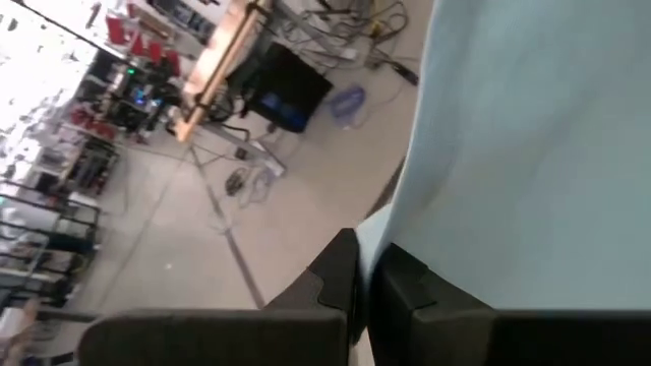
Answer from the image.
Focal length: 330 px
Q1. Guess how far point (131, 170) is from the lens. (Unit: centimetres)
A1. 574.2 cm.

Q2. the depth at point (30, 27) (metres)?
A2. 3.873 m.

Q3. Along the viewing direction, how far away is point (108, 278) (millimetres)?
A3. 4983 mm.

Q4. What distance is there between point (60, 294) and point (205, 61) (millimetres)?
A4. 5080 mm.

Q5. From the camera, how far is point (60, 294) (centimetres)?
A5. 508.9 cm.

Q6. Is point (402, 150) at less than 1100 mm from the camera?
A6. No.

